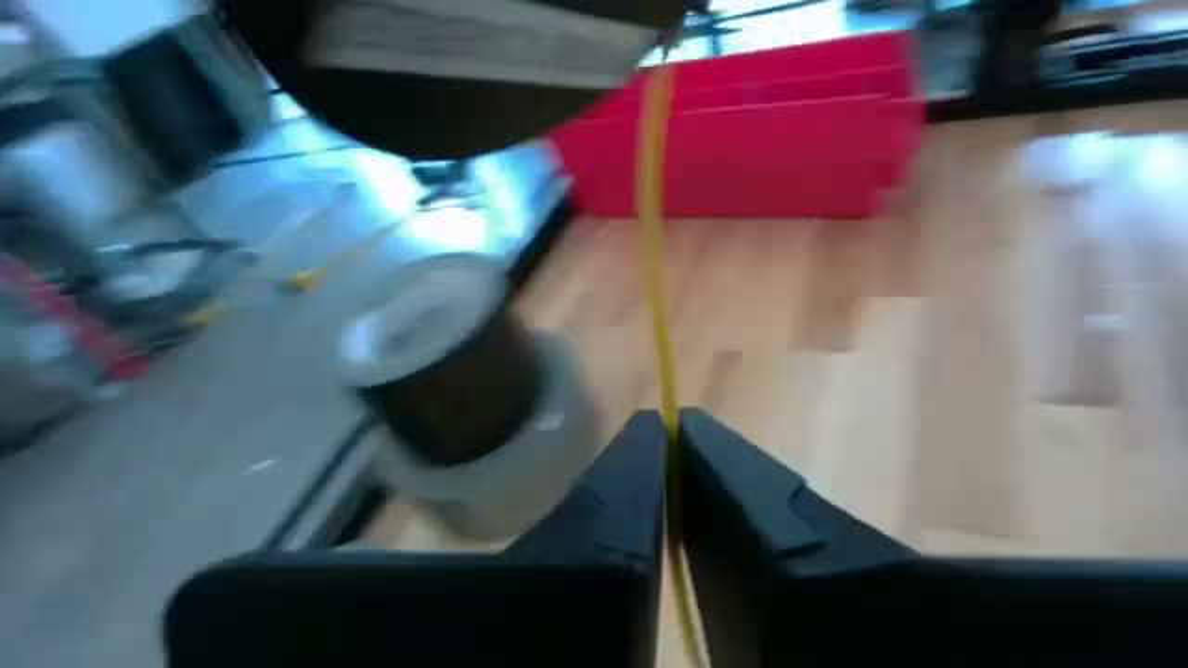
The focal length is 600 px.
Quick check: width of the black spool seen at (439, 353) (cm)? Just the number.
9.0
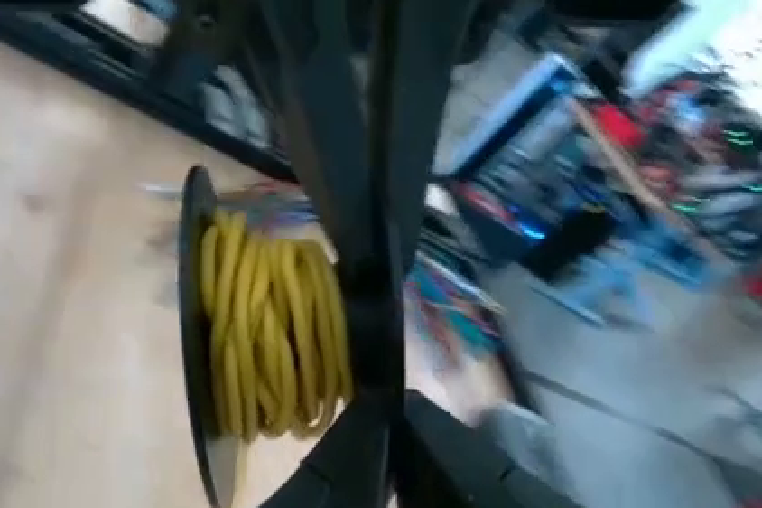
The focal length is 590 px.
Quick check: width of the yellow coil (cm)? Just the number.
2.6
